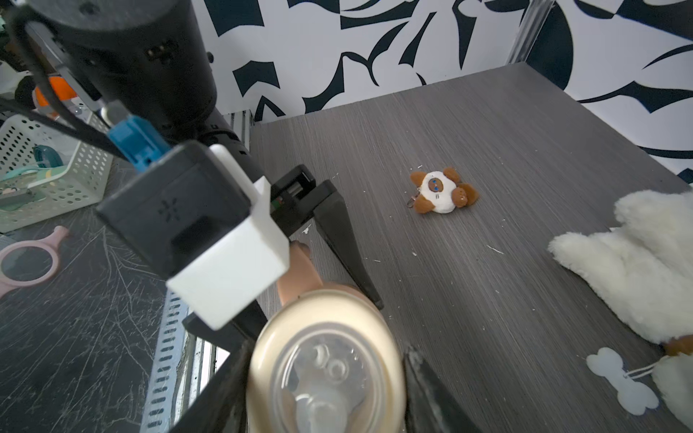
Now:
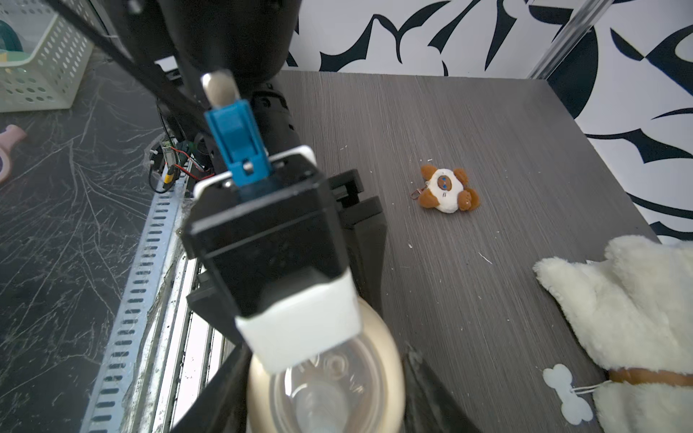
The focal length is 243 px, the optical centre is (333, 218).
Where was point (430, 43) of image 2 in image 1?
[400, 62]
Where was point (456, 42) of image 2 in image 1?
[425, 54]
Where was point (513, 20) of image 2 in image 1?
[473, 19]
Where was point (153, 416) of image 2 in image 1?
out of view
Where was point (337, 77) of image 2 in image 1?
[320, 114]
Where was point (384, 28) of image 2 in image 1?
[354, 61]
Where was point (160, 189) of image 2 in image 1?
hidden
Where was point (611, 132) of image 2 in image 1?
[605, 92]
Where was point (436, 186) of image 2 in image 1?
[428, 189]
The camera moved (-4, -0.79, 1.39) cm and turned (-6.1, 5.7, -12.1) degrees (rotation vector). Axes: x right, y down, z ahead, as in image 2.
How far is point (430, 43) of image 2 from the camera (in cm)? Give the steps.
In image 1: (400, 62)
Lens distortion: small, but non-square pixels can throw off triangulation
Estimated depth ≈ 57.8 cm
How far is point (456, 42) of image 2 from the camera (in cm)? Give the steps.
In image 1: (425, 54)
Lens distortion: small, but non-square pixels can throw off triangulation
Estimated depth ≈ 57.8 cm
